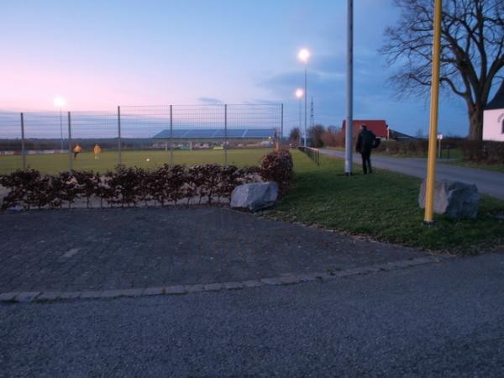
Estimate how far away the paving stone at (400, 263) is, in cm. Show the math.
Endpoints: (389, 265), (409, 263)
Real span ≈ 25.0 cm
Span in pixels = √((409 − 389)² + (265 − 263)²) = 20 px
Focal length ≈ 450 px
Distance from the camera = focal length × real span / span in pixels = 450 × 25.0 / 20 = 562.5 cm
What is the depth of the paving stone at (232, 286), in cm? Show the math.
Endpoints: (223, 286), (242, 284)
Real span ≈ 21.2 cm
Span in pixels = √((242 − 223)² + (286 − 284)²) = 19 px
Distance from the camera = focal length × real span / span in pixels = 450 × 21.2 / 19 = 502.1 cm
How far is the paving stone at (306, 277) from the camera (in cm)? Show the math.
Endpoints: (298, 279), (317, 278)
Real span ≈ 21.7 cm
Span in pixels = √((317 − 298)² + (279 − 278)²) = 19 px
Distance from the camera = focal length × real span / span in pixels = 450 × 21.7 / 19 = 513.9 cm
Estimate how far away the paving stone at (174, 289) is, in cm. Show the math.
Endpoints: (165, 290), (185, 289)
Real span ≈ 22.2 cm
Span in pixels = √((185 − 165)² + (290 − 289)²) = 20 px
Distance from the camera = focal length × real span / span in pixels = 450 × 22.2 / 20 = 499.5 cm
